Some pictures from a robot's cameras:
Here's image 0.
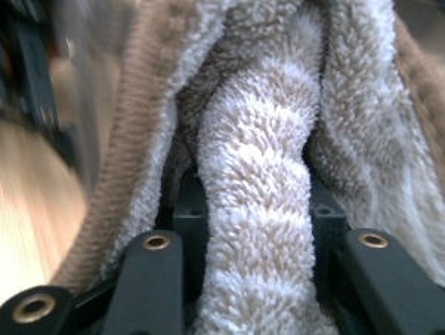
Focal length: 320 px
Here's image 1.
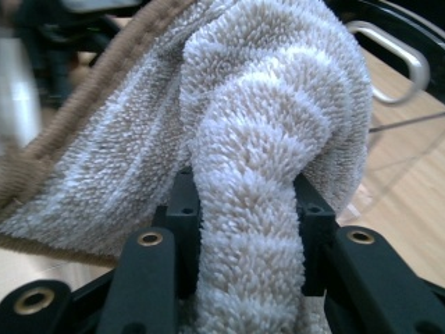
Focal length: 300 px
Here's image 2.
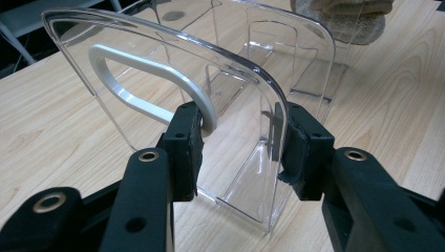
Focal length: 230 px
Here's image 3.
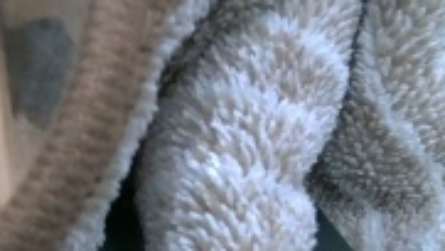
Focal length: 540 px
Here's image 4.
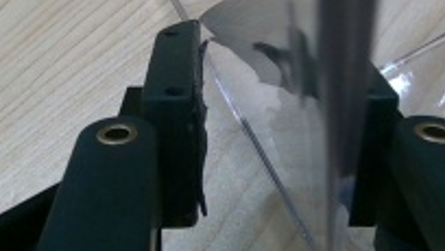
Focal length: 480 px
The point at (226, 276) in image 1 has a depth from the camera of 6.9 cm.
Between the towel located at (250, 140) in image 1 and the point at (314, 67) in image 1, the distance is 2.4 cm.
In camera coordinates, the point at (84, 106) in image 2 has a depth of 29.3 cm.
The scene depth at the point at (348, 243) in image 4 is 11.5 cm.
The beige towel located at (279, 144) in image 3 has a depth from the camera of 7.9 cm.
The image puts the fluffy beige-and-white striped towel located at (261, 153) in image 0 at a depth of 7.5 cm.
